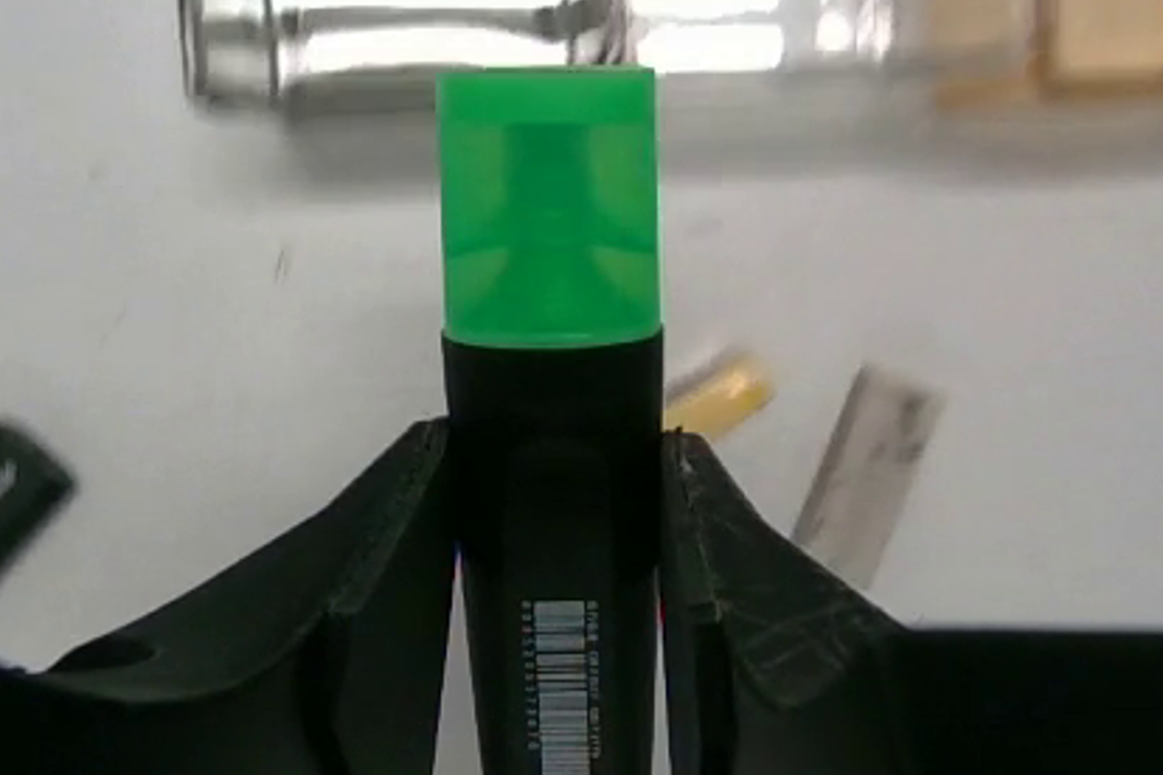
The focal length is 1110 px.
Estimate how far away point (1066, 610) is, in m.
0.294
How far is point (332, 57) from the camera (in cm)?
26.2
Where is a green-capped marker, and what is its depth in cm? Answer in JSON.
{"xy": [549, 153], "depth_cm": 12.1}
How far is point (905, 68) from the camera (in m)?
0.278
